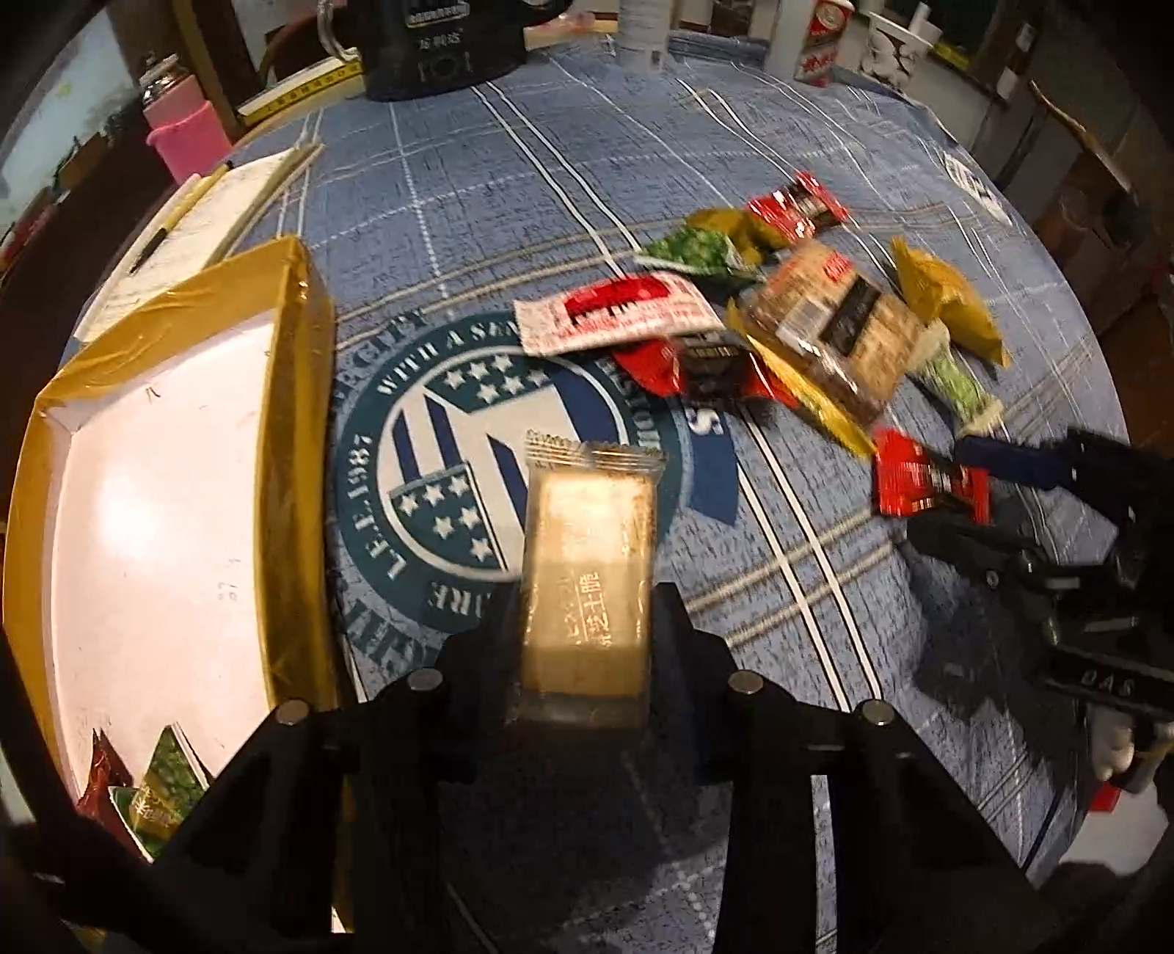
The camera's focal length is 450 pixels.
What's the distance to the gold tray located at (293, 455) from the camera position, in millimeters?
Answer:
Roughly 114mm.
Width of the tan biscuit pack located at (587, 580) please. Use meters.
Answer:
Roughly 0.033m.
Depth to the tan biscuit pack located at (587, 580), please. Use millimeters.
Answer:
Roughly 113mm.
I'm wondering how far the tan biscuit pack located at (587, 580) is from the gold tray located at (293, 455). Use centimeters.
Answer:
Roughly 9.3cm.
